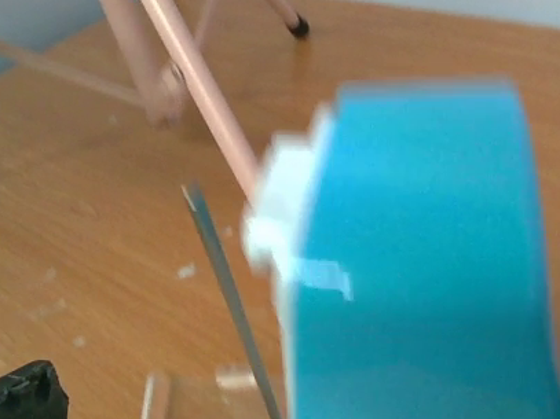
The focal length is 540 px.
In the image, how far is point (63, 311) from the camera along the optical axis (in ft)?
1.093

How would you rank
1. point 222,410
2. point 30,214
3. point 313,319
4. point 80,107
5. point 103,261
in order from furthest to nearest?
point 80,107, point 30,214, point 103,261, point 222,410, point 313,319

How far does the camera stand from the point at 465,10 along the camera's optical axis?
520 mm

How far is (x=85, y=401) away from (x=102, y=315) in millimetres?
56

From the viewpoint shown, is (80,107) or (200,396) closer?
(200,396)

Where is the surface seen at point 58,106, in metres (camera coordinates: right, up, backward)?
(-0.214, 0.100, -0.536)

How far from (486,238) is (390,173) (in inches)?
0.55

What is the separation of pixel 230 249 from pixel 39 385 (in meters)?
0.256

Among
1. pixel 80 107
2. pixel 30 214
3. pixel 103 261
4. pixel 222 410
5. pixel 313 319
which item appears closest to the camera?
pixel 313 319

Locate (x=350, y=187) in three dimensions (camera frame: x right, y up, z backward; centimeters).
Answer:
(0.8, 0.2, -6.0)

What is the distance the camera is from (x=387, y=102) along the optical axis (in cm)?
7.2

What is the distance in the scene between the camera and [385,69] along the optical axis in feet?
1.533

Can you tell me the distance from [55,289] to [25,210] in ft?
0.322

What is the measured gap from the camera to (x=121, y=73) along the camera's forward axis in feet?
1.852

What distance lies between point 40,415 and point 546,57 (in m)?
0.462

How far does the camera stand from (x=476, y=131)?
0.063m

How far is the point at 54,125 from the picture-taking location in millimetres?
509

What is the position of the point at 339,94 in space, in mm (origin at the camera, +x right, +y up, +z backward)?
(50, 98, -453)

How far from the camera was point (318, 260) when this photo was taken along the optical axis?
0.180ft

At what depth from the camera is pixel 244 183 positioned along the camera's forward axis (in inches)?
10.12

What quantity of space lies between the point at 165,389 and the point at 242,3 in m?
0.497

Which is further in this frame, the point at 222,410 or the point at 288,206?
the point at 222,410

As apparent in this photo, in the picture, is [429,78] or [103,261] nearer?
[103,261]
